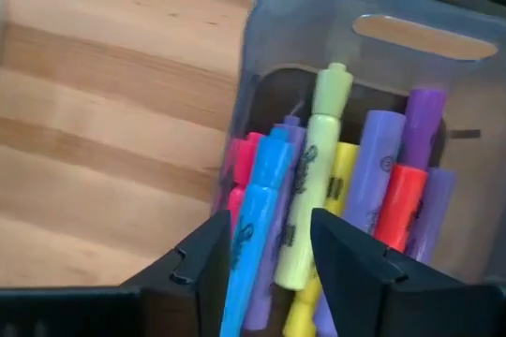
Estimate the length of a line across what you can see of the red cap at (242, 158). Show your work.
True size ~ 2.8 cm
Edge pixels: (236, 182), (250, 133)
Size in pixels = sqrt((250 - 236)**2 + (182 - 133)**2) = 51 px
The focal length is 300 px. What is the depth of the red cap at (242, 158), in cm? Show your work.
Distance = focal length * true size / size in pixels = 300 * 2.8 / 51 = 16.5 cm
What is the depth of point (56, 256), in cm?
18.6
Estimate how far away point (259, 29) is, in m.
0.108
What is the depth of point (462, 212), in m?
0.186
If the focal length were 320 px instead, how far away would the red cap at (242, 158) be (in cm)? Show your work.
Distance = focal length * true size / size in pixels = 320 * 2.8 / 51 = 17.6 cm
